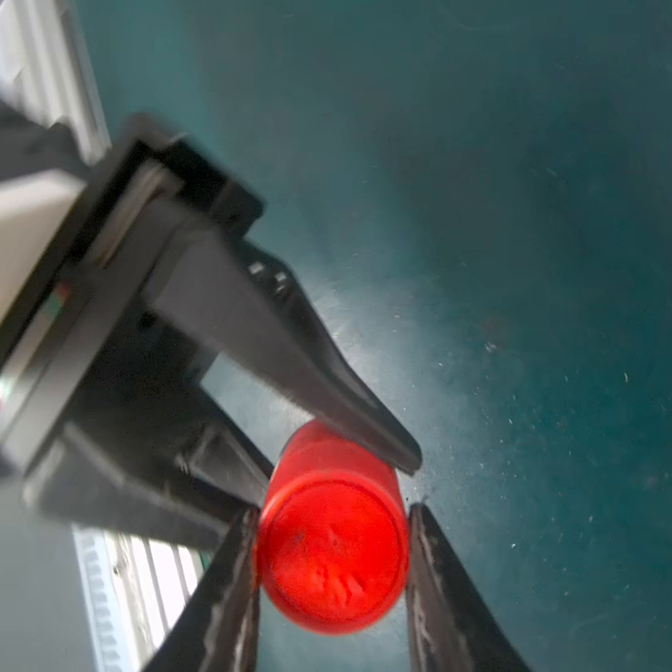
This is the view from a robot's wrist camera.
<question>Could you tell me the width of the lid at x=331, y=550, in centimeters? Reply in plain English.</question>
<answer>A grasp on the lid at x=331, y=550 requires a jaw opening of about 3.1 cm.</answer>
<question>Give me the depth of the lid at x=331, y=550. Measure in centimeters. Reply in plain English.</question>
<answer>The lid at x=331, y=550 appears at a camera distance of 8.7 cm.</answer>
